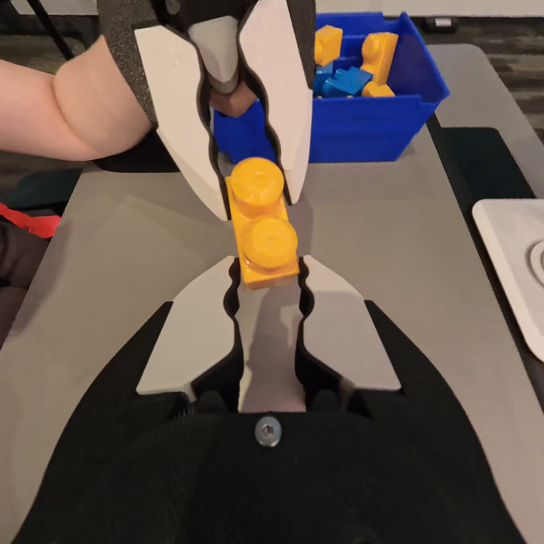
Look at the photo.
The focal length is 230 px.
Tell which is farther away: the surface at (181, 347) or the blue bin at (368, 129).
A: the surface at (181, 347)
B: the blue bin at (368, 129)
Answer: B
Given the surface at (224, 353) and the surface at (296, 42), return the one farther from the camera.
A: the surface at (224, 353)
B: the surface at (296, 42)
Answer: B
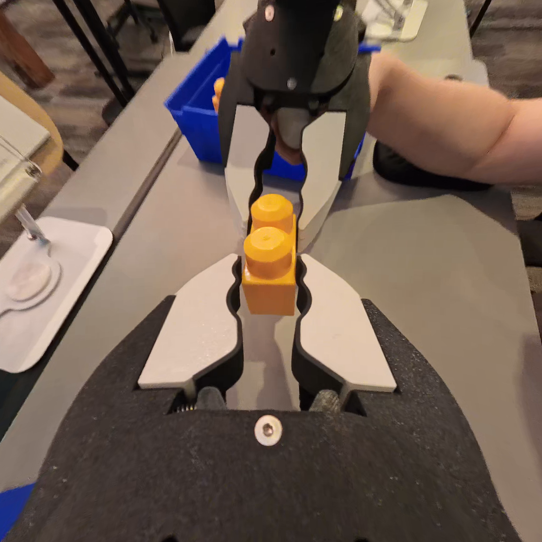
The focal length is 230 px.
Tell which is farther away: the blue bin at (199, 117) or the orange two-stud block at (270, 264).
A: the blue bin
B: the orange two-stud block
Answer: A
Given the grey table at (410, 278) and the surface at (379, 340), return the one farther from the camera.
A: the surface at (379, 340)
B: the grey table at (410, 278)
Answer: B
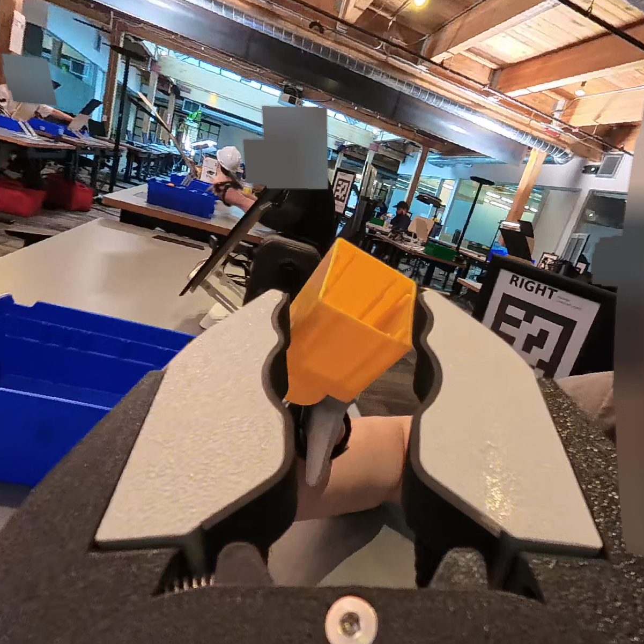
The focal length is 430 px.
Tell which is farther away: the orange block at (342, 343) or the surface at (86, 525).
A: the surface at (86, 525)
B: the orange block at (342, 343)
Answer: B
Given the surface at (93, 243) and the surface at (162, 482), return the one farther from the camera.
A: the surface at (162, 482)
B: the surface at (93, 243)
Answer: B
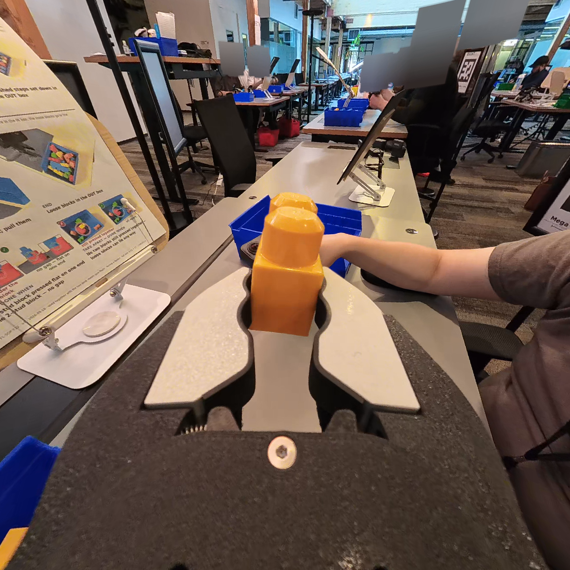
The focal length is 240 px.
Tell which is farther away: the two-stud orange block at (285, 277) or the surface at (27, 317).
A: the surface at (27, 317)
B: the two-stud orange block at (285, 277)
Answer: A
Given the surface at (90, 112) and the surface at (499, 395), return the one farther from the camera.
A: the surface at (90, 112)
B: the surface at (499, 395)
Answer: A
